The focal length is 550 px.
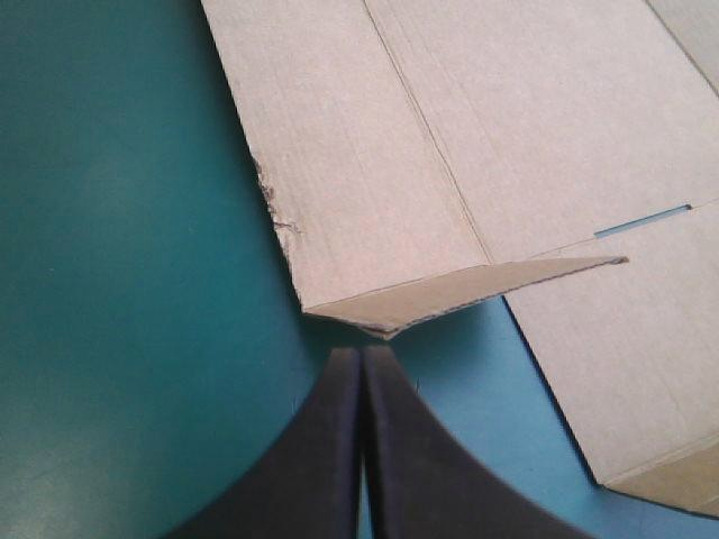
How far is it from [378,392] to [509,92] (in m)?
0.235

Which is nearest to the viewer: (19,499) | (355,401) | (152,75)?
(355,401)

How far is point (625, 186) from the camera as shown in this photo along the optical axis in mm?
271

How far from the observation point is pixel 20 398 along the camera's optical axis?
0.220m

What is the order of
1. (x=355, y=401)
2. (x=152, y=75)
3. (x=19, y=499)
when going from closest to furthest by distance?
1. (x=355, y=401)
2. (x=19, y=499)
3. (x=152, y=75)

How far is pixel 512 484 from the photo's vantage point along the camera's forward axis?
215 mm

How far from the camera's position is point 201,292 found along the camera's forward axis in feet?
0.787

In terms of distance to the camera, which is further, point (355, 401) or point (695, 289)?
point (695, 289)

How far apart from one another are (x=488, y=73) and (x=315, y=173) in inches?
4.35

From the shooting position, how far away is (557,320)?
242 millimetres

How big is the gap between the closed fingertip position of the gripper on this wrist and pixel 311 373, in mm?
112

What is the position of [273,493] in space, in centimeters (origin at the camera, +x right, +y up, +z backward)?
(-1.0, -3.0, -6.8)

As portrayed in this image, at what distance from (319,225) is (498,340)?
9.4 centimetres

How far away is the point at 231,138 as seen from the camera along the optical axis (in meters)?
0.273

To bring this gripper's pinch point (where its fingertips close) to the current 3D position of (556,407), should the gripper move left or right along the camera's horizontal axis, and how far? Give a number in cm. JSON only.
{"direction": "right", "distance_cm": 8.1}

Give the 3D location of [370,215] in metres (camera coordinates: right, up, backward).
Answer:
(0.007, 0.013, -0.258)

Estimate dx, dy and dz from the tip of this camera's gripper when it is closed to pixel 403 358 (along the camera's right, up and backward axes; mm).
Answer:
(19, -18, -113)

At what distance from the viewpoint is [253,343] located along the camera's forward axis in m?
0.232

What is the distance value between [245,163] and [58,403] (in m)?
0.129

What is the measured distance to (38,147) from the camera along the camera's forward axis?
0.264m

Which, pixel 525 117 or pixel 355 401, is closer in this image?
pixel 355 401

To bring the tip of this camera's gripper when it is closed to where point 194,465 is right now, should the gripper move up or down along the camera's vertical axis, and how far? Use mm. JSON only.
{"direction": "down", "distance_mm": 53}

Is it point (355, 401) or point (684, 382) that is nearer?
point (355, 401)

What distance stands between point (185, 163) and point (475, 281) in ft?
0.486

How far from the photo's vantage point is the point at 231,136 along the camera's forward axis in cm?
27.4

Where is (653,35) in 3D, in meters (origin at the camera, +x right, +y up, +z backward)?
(0.165, 0.115, -0.311)
